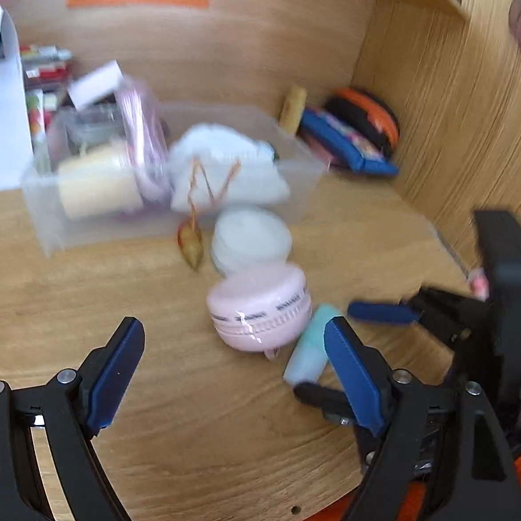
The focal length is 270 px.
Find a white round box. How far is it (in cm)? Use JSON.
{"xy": [250, 239], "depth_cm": 21.6}
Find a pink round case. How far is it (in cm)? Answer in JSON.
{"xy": [259, 312], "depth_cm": 14.4}
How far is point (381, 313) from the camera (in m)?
0.19
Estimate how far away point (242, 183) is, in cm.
22.1
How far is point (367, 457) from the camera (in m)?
0.09
